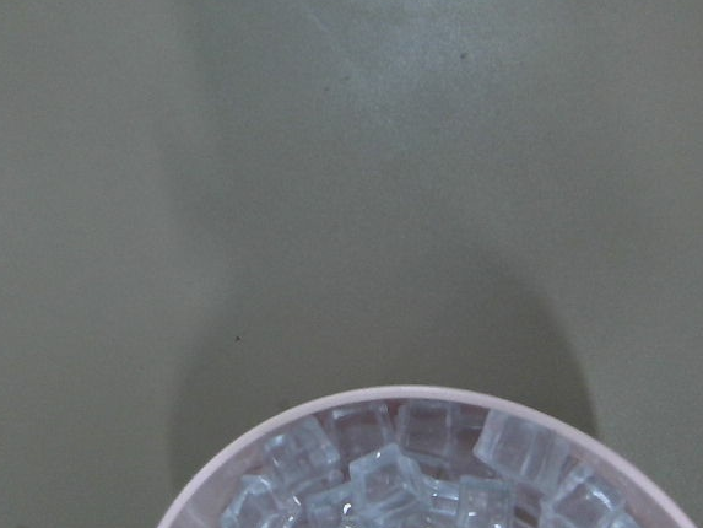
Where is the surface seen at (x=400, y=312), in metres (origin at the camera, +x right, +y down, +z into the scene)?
(0.023, 0.023, 0.272)

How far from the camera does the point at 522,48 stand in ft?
0.860

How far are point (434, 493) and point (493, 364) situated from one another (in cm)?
7.1

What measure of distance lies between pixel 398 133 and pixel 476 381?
4.84 inches

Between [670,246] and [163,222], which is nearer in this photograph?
[670,246]

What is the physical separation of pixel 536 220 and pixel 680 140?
7.0 cm

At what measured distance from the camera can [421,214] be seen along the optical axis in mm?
270

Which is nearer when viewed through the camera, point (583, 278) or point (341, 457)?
point (341, 457)

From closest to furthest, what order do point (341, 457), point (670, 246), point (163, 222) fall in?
point (341, 457)
point (670, 246)
point (163, 222)

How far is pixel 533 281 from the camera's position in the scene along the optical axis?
26.3cm

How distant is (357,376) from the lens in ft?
0.904

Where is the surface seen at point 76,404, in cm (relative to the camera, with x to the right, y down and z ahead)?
(-14.5, 7.4, 29.8)

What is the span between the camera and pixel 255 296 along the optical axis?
0.928 ft

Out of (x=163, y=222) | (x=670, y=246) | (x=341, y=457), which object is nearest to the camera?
(x=341, y=457)

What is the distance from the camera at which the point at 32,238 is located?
0.987ft

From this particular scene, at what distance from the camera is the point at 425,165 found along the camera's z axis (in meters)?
0.269

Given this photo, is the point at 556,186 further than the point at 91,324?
No

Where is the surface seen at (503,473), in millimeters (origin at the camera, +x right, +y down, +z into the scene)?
(56, 77, 211)

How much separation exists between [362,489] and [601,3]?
23.5cm

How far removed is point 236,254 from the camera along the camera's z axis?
0.284 m

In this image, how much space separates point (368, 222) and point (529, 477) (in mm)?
130

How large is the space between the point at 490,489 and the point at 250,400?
0.408 ft

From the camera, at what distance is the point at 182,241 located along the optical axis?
288mm
